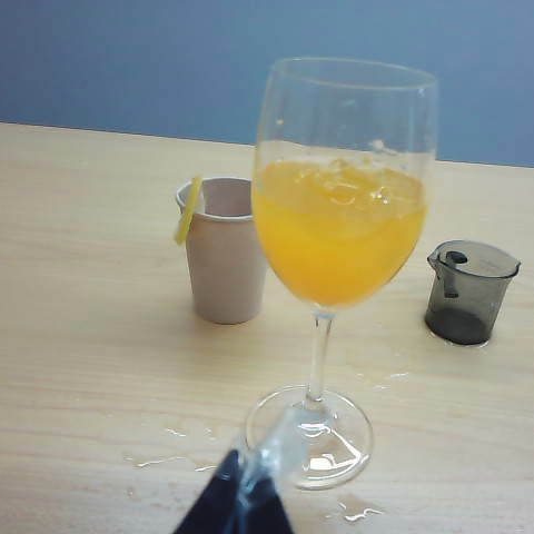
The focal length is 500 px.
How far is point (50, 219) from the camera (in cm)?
50.7
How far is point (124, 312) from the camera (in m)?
0.382
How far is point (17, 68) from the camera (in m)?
0.740
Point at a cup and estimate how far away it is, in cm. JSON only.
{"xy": [225, 258], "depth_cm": 34.2}
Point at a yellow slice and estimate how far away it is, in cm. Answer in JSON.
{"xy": [186, 219], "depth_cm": 32.1}
